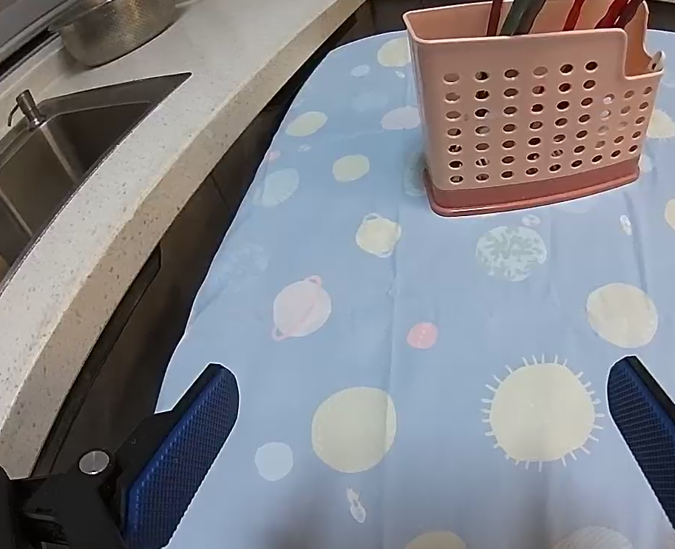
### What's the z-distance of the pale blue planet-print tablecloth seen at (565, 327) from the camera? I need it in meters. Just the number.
0.257

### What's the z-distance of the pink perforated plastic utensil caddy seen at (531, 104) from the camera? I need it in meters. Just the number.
0.258

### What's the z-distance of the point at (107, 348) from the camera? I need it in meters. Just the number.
0.327

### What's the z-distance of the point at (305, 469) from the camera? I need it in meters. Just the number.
0.246

